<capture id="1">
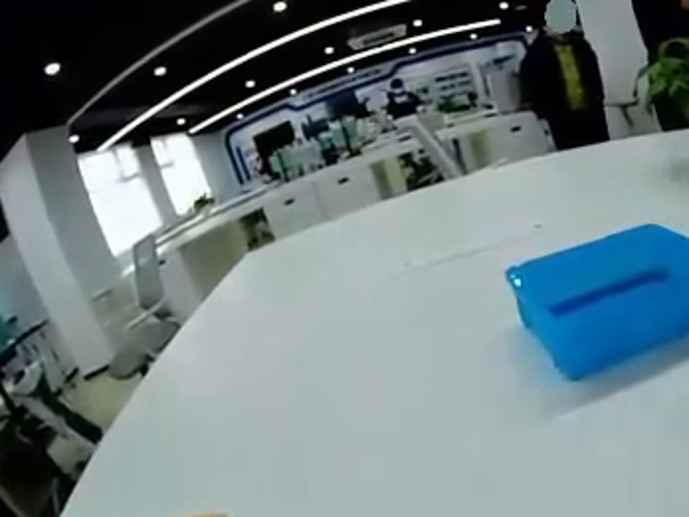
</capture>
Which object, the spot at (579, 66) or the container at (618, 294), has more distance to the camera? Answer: The spot at (579, 66).
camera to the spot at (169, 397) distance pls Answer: About 0.54 m.
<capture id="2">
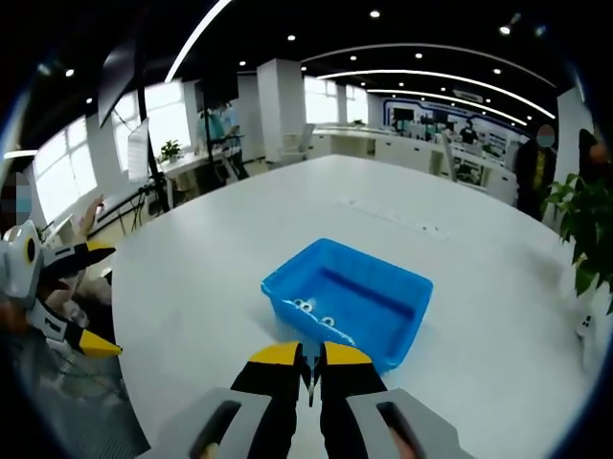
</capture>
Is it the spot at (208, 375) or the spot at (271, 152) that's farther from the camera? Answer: The spot at (271, 152).
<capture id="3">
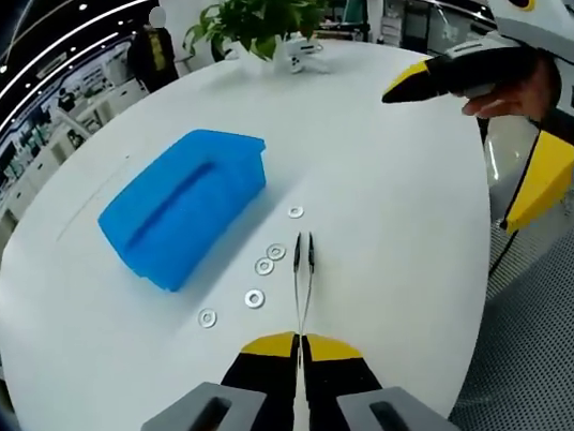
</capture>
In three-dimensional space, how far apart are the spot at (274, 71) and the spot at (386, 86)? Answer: About 0.32 m.
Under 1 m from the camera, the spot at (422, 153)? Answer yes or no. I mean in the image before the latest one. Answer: No.
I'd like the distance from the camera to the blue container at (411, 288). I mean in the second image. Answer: About 0.22 m.
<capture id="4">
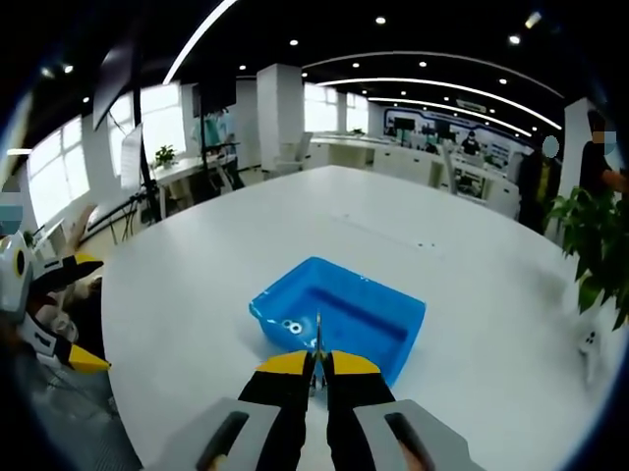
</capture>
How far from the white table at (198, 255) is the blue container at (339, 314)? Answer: About 0.31 m.
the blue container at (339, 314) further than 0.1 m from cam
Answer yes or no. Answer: Yes.
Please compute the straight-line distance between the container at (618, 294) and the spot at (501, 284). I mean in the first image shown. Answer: About 0.14 m.
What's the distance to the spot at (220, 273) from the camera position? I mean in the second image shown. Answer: About 0.32 m.
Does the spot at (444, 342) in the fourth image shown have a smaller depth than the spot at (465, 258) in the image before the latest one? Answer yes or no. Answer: No.
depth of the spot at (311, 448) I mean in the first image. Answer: About 0.32 m.
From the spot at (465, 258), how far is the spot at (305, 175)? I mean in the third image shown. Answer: About 0.20 m.
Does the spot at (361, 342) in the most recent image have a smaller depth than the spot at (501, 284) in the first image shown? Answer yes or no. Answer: Yes.
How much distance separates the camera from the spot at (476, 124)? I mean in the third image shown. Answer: About 0.33 m.
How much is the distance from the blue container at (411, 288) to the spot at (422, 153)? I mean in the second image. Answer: About 2.45 m.
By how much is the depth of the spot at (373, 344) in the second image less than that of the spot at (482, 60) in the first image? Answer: 4.64 m.
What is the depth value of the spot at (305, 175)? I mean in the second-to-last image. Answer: About 0.26 m.
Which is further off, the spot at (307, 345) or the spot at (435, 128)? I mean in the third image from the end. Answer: The spot at (435, 128).
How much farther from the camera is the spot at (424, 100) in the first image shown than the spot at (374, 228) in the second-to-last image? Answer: 4.90 m.
